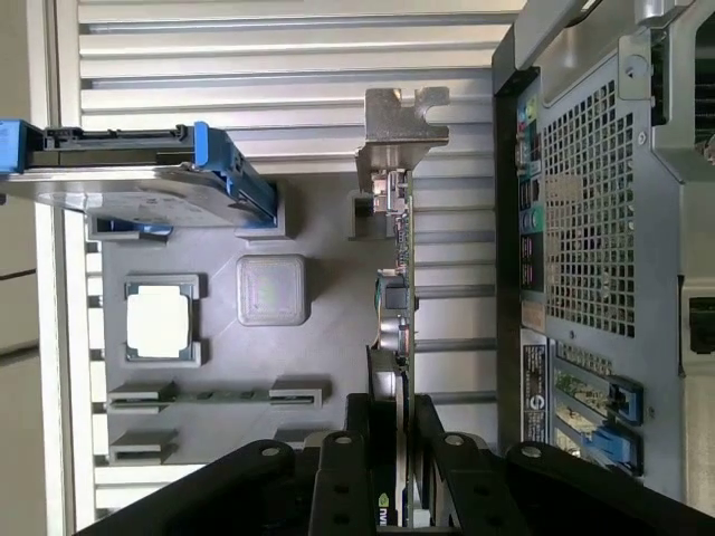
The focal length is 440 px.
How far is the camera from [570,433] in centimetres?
27.8

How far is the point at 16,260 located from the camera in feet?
3.805

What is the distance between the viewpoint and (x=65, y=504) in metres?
0.327

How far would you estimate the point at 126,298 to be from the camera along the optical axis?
0.303 meters

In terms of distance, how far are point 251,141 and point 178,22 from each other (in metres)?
0.102

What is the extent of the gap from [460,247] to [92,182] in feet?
0.768

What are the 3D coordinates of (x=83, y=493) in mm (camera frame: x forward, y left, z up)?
(326, 205, -165)

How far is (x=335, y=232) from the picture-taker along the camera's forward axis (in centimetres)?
31.6

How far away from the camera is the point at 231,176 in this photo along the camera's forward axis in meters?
0.181

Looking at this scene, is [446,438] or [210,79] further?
[210,79]

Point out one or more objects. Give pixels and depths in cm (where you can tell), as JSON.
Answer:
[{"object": "grey tray", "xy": [324, 323], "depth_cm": 31.7}, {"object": "gpu", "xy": [398, 269]}, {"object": "blue carrier", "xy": [122, 166], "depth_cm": 16.7}, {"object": "processor chip", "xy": [158, 323], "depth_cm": 30.1}]

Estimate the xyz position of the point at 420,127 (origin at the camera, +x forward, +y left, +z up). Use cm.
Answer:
(13.5, -1.9, 4.4)

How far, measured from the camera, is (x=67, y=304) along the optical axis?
1.070 ft

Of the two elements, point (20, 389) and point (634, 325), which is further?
point (20, 389)

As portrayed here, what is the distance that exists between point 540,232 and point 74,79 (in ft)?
1.126

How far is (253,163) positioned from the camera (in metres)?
0.321

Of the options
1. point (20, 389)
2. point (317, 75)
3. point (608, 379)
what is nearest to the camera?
point (608, 379)
